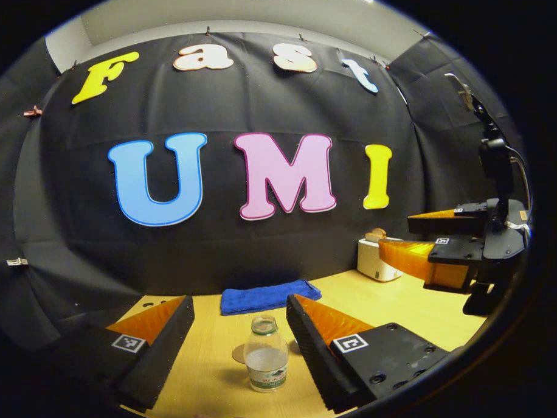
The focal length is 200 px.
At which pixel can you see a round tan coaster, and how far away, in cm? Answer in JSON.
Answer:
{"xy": [236, 354], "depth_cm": 33.6}

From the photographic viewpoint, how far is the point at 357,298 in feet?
1.90

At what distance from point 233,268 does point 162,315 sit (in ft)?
1.82

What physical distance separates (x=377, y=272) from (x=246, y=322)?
0.54 meters

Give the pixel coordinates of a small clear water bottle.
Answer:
(265, 359)

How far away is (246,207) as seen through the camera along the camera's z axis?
591 millimetres

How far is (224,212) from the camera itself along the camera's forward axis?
574 mm

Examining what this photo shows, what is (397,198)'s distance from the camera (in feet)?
2.70

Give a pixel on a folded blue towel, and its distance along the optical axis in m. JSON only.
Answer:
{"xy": [269, 295], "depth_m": 0.623}

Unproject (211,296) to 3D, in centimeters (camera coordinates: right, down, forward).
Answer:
(-23.4, 37.7, 63.4)

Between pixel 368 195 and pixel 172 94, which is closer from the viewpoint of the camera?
pixel 172 94

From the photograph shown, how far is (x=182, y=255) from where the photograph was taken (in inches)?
21.90

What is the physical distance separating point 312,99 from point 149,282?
3.277ft

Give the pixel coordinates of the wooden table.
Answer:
(211, 375)

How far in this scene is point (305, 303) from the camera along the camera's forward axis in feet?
0.44

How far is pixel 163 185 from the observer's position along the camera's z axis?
0.49 meters

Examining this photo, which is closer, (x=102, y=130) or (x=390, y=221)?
(x=102, y=130)

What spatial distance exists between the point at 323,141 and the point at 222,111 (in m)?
0.37

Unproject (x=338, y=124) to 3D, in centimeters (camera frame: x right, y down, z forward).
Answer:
(25.6, -37.3, 68.5)

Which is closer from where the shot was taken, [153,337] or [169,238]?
[153,337]

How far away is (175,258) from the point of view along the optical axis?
551mm
